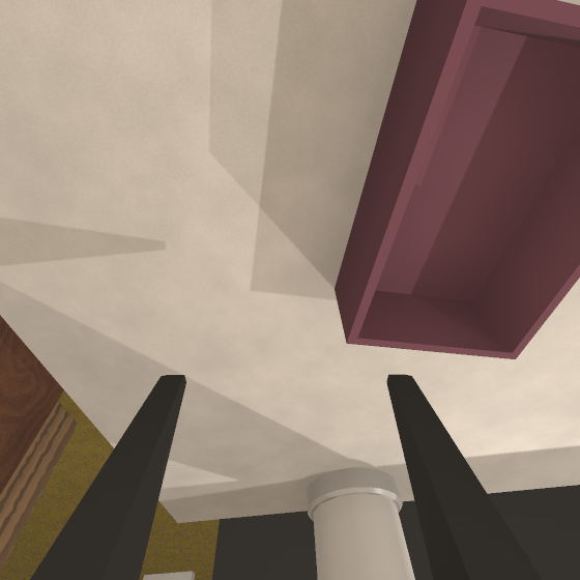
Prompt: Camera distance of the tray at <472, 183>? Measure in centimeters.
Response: Close to 15.8 centimeters.

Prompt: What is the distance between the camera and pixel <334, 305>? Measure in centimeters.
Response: About 20.1 centimeters.

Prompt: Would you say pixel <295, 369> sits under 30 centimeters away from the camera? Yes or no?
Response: yes

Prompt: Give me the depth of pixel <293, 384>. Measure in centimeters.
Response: Approximately 24.3 centimeters.

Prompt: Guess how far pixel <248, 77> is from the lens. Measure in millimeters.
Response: Its depth is about 133 millimeters.

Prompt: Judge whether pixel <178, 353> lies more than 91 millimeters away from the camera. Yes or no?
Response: yes

